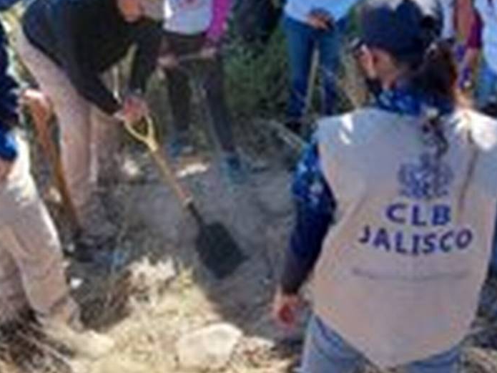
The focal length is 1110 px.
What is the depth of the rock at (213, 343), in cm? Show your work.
Edge pixels: (175, 343), (238, 343)
Real size ≈ 27.0 cm
Size in the image = 238 - 175 = 63 px
Depth = focal length · real size / size in the image = 1110 · 27.0 / 63 = 475.7 cm
